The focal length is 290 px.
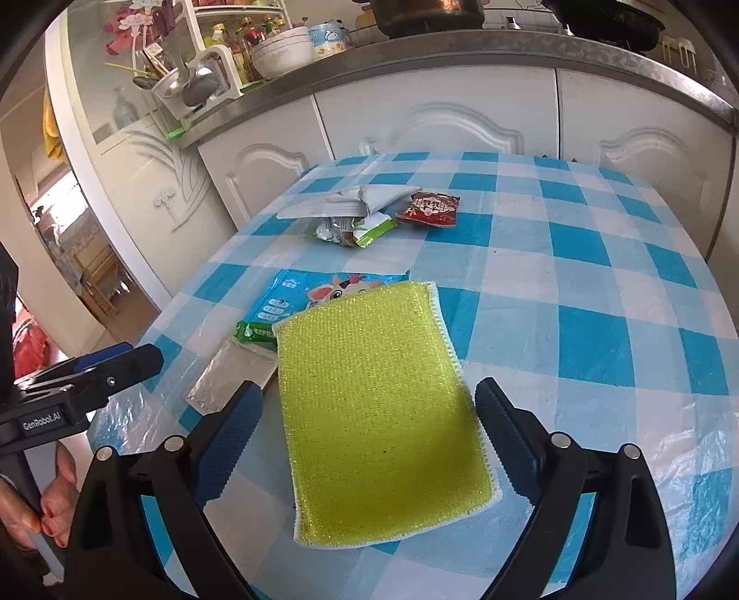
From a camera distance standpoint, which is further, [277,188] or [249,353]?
[277,188]

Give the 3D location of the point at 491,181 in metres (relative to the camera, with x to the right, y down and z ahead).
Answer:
(0.147, -0.152, 0.302)

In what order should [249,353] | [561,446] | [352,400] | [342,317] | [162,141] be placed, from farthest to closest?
[162,141] → [249,353] → [342,317] → [352,400] → [561,446]

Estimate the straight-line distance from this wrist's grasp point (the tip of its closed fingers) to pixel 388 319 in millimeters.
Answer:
31

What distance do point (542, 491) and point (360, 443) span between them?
0.236ft

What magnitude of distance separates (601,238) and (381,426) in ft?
0.823

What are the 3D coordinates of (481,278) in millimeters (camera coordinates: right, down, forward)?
(79, -20, 194)

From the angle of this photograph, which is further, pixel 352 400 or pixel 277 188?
pixel 277 188

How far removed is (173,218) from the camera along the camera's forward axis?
633 mm

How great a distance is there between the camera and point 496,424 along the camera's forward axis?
87 millimetres

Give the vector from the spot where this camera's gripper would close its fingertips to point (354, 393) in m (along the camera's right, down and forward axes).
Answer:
(-0.008, 0.001, -0.012)

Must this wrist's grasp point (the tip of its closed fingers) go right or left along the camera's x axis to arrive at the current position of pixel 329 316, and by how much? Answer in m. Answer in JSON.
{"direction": "left", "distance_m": 0.023}

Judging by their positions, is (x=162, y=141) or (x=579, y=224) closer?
(x=579, y=224)

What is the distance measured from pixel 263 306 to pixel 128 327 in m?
2.130

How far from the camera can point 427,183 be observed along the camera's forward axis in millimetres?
326

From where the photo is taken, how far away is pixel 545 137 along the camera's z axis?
12.65 inches

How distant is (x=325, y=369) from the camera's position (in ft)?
0.418

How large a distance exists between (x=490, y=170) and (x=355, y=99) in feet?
0.849

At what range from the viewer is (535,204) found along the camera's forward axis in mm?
250

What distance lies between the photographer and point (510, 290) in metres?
0.180

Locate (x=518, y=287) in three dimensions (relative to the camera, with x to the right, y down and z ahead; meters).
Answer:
(0.102, -0.012, 0.180)

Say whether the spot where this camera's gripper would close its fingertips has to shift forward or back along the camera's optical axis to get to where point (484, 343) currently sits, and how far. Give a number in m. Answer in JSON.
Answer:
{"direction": "forward", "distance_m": 0.028}

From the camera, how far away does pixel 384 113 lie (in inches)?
15.61

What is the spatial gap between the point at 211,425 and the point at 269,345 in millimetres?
108

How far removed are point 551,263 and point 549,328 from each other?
66mm

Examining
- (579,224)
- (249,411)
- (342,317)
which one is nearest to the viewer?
(249,411)

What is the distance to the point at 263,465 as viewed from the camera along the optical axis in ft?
0.432
